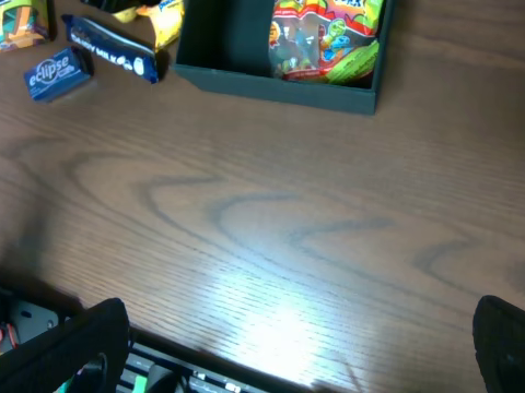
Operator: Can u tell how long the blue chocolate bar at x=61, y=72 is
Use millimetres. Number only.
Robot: 81
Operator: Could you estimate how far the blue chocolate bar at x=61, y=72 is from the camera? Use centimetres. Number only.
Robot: 43.2
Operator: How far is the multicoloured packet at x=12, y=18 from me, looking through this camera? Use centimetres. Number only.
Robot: 43.6
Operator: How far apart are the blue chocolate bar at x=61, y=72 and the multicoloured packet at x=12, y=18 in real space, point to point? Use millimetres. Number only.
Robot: 94
